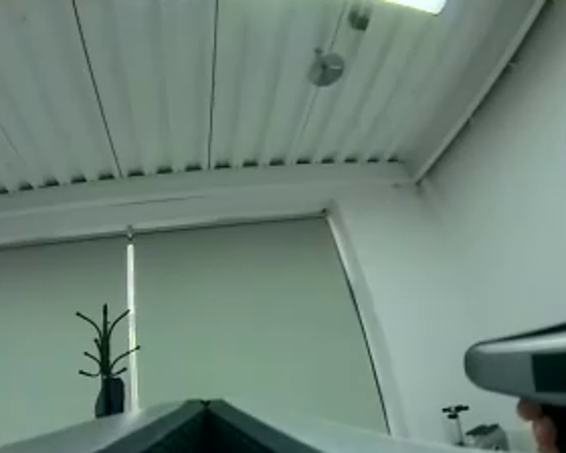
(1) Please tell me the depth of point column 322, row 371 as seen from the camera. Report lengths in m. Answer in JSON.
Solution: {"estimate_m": 2.05}
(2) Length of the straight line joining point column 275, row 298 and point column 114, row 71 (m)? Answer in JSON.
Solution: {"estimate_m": 1.86}
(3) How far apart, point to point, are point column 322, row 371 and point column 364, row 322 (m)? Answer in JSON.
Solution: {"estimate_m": 0.50}
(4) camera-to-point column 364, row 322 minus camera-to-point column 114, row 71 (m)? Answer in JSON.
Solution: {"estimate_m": 0.84}
